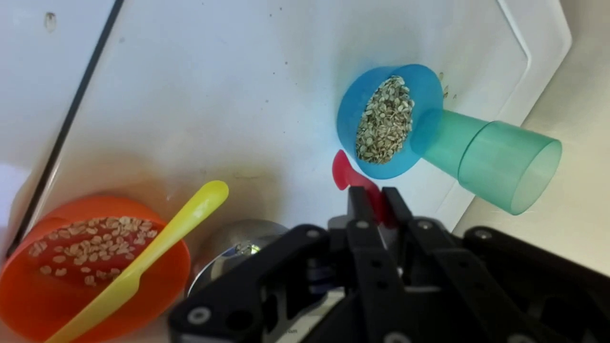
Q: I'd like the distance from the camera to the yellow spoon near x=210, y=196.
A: 246 millimeters
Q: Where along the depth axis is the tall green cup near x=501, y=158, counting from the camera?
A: 342 millimeters
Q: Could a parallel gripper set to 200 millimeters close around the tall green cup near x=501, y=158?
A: yes
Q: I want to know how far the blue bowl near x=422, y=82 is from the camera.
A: 375 millimeters
